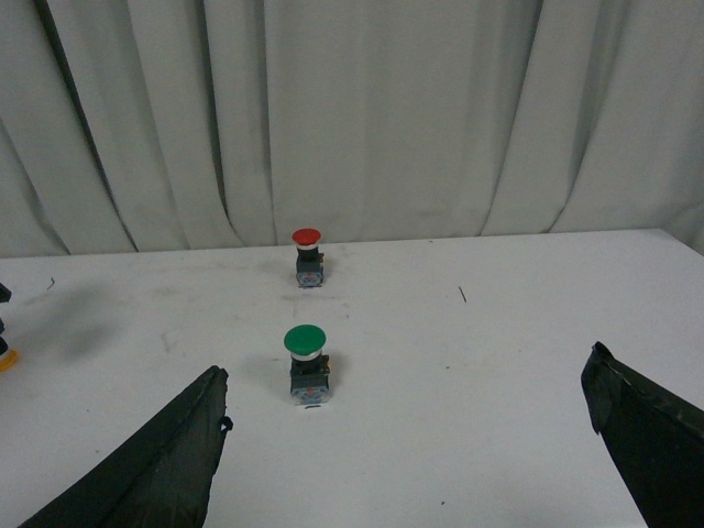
[request] what is distance of the point at x=197, y=403 to the camera
Report lengths in cm. Leave out the unit.
[reply] 8.3
[request] Is the point at x=129, y=441 more in the foreground than the point at x=620, y=151?
[reply] yes
[request] So how far is the point at x=485, y=202 from the point at x=620, y=151 (cm)? Leave out the unit.
[reply] 20.1
[request] Okay, the point at x=206, y=475 versus the point at x=475, y=251: which one's closer to the camera?
[reply] point at x=206, y=475
[request] How far into the scene is the point at x=608, y=244, counting from the camera (cm)? Leave out the unit.
[reply] 69.0
[request] What distance separates the point at x=485, y=202 from the camera (cm)? Leave out the unit.
[reply] 67.8
[request] Measure the straight-line distance from the point at x=475, y=251 to the point at x=206, y=475. Report lengths in cm. Leave out the unit.
[reply] 64.0
